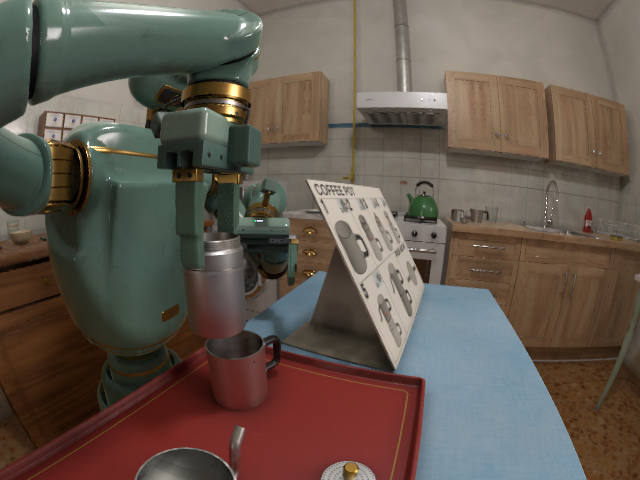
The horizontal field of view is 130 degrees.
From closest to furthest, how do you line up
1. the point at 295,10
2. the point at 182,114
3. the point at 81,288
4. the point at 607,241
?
the point at 182,114, the point at 81,288, the point at 607,241, the point at 295,10

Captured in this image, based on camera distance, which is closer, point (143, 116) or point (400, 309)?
point (400, 309)

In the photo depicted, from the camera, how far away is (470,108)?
1.672m

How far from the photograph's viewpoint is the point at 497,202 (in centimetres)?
189.2

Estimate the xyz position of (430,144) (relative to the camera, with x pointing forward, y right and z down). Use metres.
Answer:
(2.011, 0.864, -0.747)

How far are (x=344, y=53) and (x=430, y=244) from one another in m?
1.808

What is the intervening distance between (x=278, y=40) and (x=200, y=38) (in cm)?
280.6

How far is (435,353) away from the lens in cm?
41.4

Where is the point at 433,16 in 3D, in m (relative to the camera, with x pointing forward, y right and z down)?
(1.778, 0.988, -1.945)

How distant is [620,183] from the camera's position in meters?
1.406

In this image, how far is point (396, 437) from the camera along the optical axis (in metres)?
0.239

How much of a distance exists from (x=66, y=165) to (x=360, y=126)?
2183 millimetres

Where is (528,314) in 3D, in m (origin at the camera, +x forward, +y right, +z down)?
(1.417, 1.329, 0.475)

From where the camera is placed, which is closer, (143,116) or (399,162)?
(143,116)

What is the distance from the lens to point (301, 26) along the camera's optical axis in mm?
2190

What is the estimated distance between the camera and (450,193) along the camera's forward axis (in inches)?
79.43

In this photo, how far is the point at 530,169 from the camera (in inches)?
68.84

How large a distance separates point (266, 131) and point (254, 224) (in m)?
1.978

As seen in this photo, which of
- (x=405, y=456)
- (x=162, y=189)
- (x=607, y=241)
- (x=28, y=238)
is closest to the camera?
(x=405, y=456)

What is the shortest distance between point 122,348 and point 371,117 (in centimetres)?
200.1

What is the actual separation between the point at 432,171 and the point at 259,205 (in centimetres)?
187.7

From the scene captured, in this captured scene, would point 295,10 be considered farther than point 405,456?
Yes

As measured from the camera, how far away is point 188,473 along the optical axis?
0.144m
